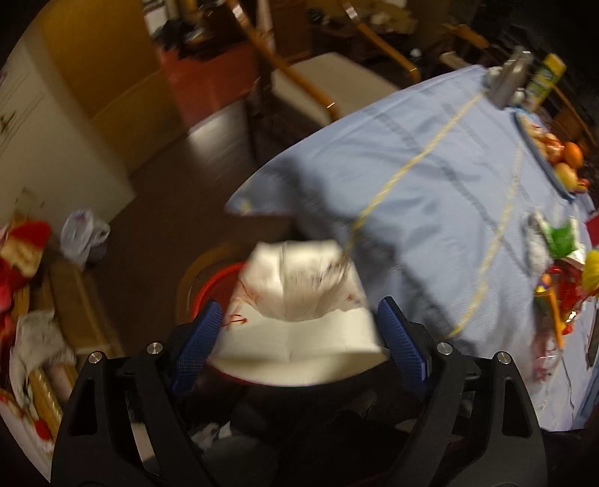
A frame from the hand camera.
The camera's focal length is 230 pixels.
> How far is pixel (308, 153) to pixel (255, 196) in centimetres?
8.9 cm
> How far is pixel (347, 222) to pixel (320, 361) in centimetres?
15.0 cm
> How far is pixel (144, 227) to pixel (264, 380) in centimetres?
122.5 cm
